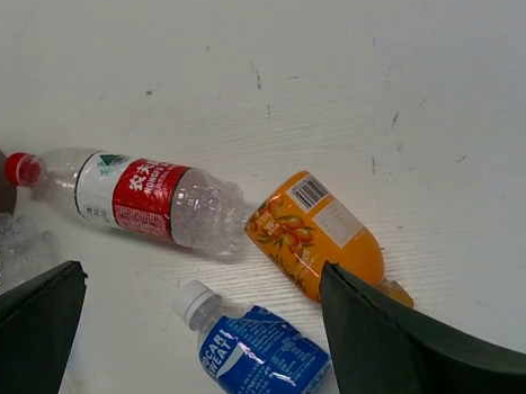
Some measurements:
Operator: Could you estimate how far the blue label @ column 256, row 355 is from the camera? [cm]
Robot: That's 27.7 centimeters.
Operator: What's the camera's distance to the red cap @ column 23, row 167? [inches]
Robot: 16.0 inches, roughly.
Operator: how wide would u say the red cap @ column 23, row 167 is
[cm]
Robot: Roughly 3.4 centimeters.
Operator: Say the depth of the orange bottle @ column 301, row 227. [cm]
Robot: Around 28.0 centimeters.
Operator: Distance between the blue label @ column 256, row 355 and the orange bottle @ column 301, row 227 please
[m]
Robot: Approximately 0.085 meters.
